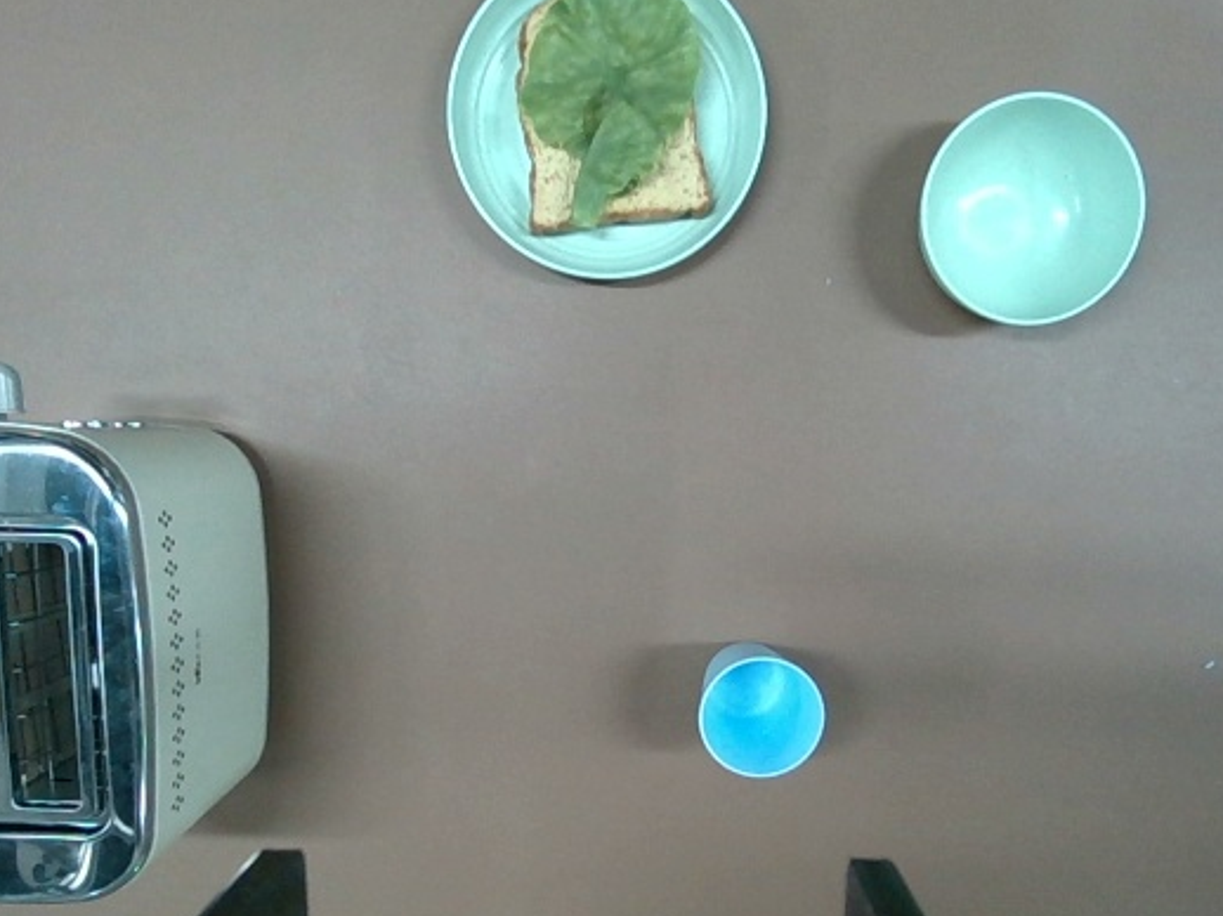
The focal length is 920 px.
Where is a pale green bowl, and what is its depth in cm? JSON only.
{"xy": [1035, 197], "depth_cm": 58.5}
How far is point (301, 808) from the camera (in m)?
0.658
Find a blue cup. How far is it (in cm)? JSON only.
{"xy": [761, 718], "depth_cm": 62.7}
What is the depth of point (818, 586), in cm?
63.6
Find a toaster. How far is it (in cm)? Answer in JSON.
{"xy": [105, 541], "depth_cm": 44.8}
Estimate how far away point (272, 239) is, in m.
0.601
